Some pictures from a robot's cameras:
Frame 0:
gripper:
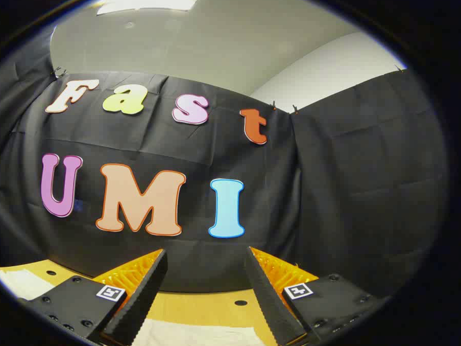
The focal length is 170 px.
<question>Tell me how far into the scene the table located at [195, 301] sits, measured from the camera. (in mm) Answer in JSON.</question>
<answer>{"result_mm": 468}</answer>
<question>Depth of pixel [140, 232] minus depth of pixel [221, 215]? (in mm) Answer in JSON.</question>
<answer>{"result_mm": -135}</answer>
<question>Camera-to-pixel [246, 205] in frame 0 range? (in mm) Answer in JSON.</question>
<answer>{"result_mm": 721}</answer>
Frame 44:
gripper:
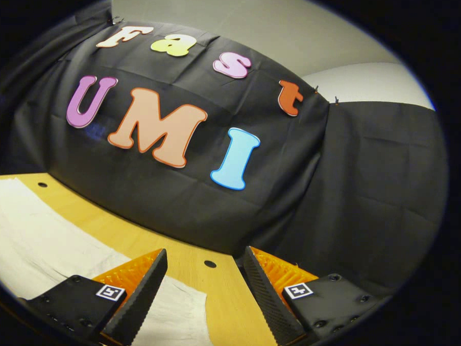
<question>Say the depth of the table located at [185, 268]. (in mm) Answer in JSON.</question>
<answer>{"result_mm": 459}</answer>
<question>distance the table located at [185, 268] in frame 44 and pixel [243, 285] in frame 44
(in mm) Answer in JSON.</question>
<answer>{"result_mm": 238}</answer>
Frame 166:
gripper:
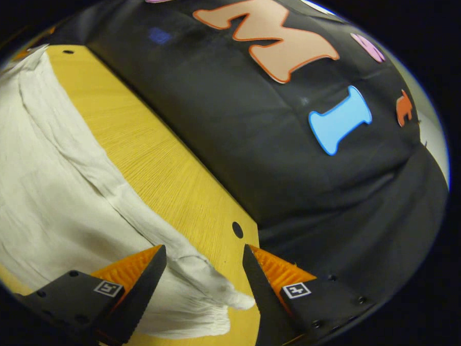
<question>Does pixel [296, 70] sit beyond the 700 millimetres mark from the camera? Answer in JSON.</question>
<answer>{"result": false}</answer>
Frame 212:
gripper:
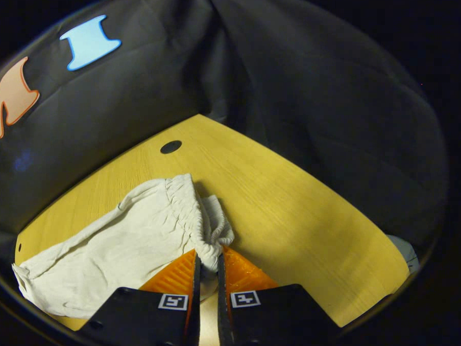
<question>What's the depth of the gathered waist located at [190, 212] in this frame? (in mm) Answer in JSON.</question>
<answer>{"result_mm": 172}</answer>
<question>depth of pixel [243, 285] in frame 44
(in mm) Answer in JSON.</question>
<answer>{"result_mm": 482}</answer>
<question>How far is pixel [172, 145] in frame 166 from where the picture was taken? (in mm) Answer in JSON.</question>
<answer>{"result_mm": 412}</answer>
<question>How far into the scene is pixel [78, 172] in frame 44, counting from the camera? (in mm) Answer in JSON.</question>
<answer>{"result_mm": 499}</answer>
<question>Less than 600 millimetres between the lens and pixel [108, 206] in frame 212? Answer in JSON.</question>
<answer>{"result": true}</answer>
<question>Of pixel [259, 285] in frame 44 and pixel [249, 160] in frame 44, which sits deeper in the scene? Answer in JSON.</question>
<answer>{"result": "pixel [249, 160] in frame 44"}</answer>
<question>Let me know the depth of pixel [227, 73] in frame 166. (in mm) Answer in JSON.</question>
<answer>{"result_mm": 389}</answer>
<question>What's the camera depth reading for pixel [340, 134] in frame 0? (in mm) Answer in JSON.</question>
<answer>{"result_mm": 820}</answer>
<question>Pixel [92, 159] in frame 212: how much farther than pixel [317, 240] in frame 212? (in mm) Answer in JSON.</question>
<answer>{"result_mm": 226}</answer>
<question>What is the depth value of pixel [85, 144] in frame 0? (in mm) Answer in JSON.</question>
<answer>{"result_mm": 486}</answer>
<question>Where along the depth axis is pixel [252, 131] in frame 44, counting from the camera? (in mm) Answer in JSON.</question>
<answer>{"result_mm": 715}</answer>
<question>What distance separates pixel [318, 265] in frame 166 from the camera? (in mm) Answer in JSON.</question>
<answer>{"result_mm": 573}</answer>
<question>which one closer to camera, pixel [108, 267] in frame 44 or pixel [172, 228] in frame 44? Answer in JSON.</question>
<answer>{"result": "pixel [108, 267] in frame 44"}</answer>
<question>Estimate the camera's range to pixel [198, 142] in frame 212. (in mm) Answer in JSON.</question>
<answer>{"result_mm": 367}</answer>
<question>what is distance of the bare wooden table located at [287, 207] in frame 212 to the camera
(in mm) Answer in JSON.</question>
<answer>{"result_mm": 196}</answer>
